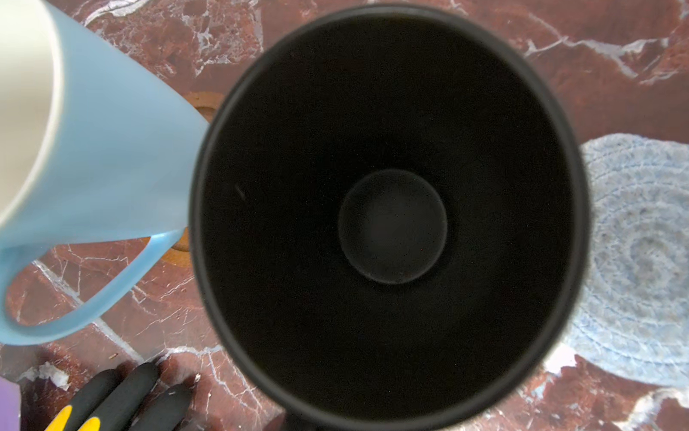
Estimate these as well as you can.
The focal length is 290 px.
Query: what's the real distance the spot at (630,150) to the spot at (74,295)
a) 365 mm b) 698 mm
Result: a
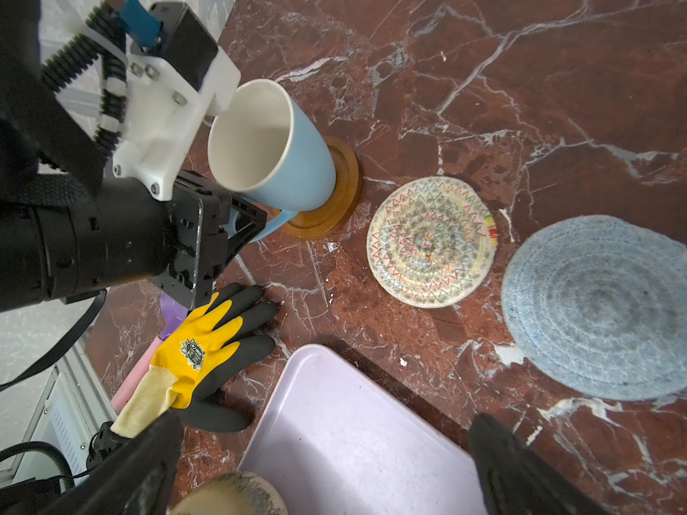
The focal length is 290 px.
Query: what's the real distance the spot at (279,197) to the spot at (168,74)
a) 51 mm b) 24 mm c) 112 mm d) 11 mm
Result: c
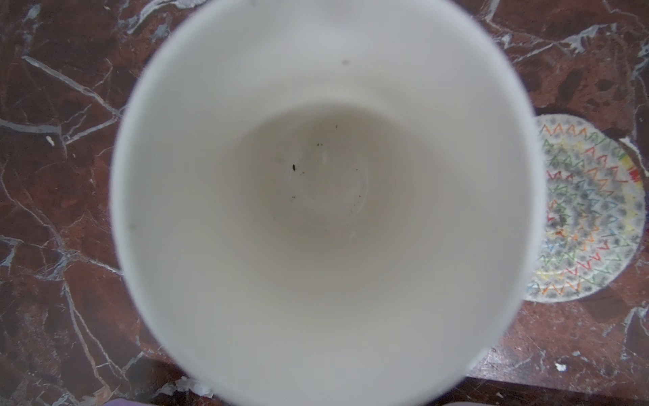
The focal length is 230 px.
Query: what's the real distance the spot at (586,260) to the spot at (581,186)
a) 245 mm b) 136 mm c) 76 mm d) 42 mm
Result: d
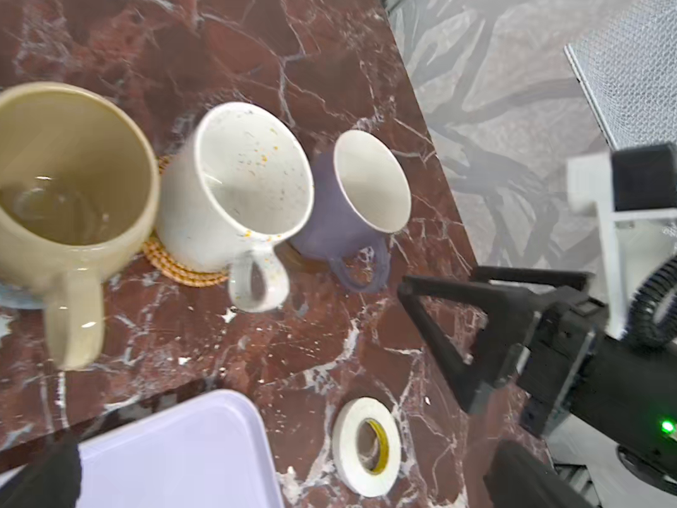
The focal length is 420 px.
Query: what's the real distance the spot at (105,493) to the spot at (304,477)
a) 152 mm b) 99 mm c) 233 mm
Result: a
